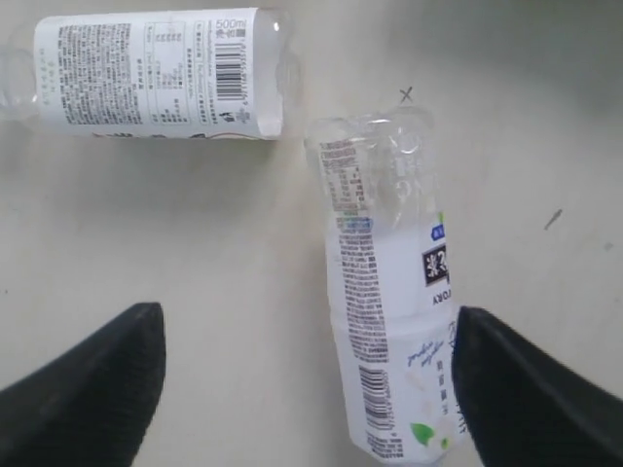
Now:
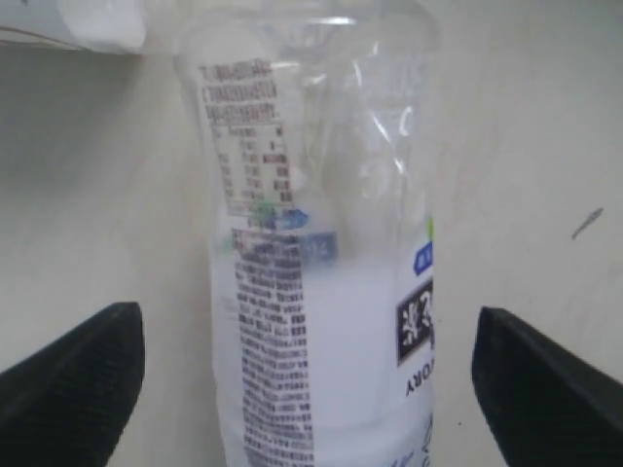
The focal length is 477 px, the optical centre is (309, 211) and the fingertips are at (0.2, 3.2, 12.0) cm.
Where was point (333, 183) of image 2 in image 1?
[383, 192]
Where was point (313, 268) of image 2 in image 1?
[377, 233]
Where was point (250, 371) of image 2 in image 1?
[349, 291]
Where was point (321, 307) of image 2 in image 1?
[383, 252]
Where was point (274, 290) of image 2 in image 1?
[358, 245]
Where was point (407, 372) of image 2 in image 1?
[432, 291]
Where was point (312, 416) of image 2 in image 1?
[383, 311]
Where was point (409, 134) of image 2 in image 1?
[419, 167]
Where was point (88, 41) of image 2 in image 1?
[265, 135]
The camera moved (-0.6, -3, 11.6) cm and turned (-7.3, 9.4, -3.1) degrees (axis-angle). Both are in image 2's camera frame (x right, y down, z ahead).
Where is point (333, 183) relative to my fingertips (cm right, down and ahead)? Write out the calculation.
In image 1: (383, 192)
Lens distortion: small
With the camera's turn undone = (383, 192) rotated by (7.3, -9.4, 3.1) degrees = (307, 133)
Parallax in y = 133 − 183 = -50 px
Pixels from centre = 133 − 211 = -78 px
Depth = (focal length × move down − pixels from centre × move ahead) ÷ parallax = (477 × (-3) − (-78) × 11.6) ÷ (-50) = (-1431 − (-904.8)) ÷ (-50) = -526.2 ÷ (-50) = 10.5 cm
Right of the camera = (x − centre x) × depth ÷ focal length = (333 − 309) × 10.5 ÷ 477 = 0.5 cm
Down from the camera = (y − centre y) × depth ÷ focal length = (183 − 211) × 10.5 ÷ 477 = -0.6 cm
From the fingertips = (right, down, depth) − fingertips = (0.5, -0.6, 10.5) − (0.2, 3.2, 12.0) = (0.3, -3.8, -1.5) cm
Is that point where the fingertips would close? no
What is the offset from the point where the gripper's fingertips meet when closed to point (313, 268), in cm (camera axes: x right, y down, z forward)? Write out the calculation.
In image 1: (377, 233)
Lens distortion: small
With the camera's turn undone = (377, 233) rotated by (7.3, -9.4, 3.1) degrees = (299, 174)
Parallax in y = 174 − 268 = -94 px
Pixels from centre = 174 − 211 = -37 px
Depth = (focal length × move down − pixels from centre × move ahead) ÷ parallax = (477 × (-3) − (-37) × 11.6) ÷ (-94) = (-1431 − (-429.2)) ÷ (-94) = -1001.8 ÷ (-94) = 10.7 cm
Right of the camera = (x − centre x) × depth ÷ focal length = (313 − 309) × 10.7 ÷ 477 = 0.1 cm
Down from the camera = (y − centre y) × depth ÷ focal length = (268 − 211) × 10.7 ÷ 477 = 1.3 cm
From the fingertips = (right, down, depth) − fingertips = (0.1, 1.3, 10.7) − (0.2, 3.2, 12.0) = (-0.1, -1.9, -1.3) cm
Is that point where the fingertips would close? no
